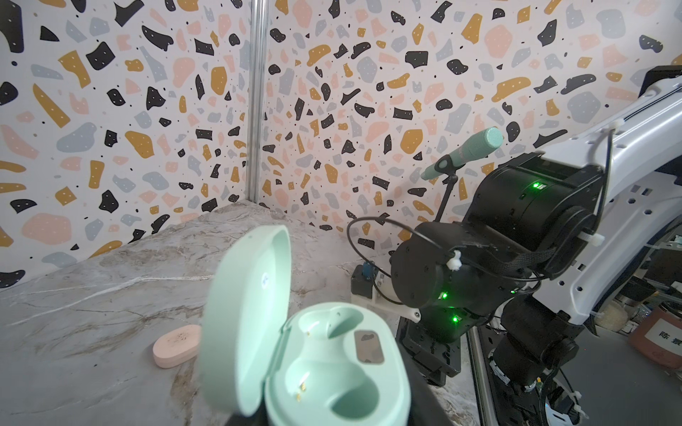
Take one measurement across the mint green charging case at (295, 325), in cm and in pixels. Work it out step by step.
Physical size ≈ 6.0 cm
Edges: (202, 325), (387, 325)
Size in pixels = 387 - 202 = 185 px
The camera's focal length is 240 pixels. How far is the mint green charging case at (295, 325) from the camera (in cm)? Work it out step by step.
Depth = focal length × physical size / size in pixels = 240 × 6.0 / 185 = 7.8 cm
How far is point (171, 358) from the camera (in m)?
0.304
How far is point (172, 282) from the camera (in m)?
0.442
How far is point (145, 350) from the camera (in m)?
0.328
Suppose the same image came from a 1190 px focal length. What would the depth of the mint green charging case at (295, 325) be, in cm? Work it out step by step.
Depth = focal length × physical size / size in pixels = 1190 × 6.0 / 185 = 38.6 cm
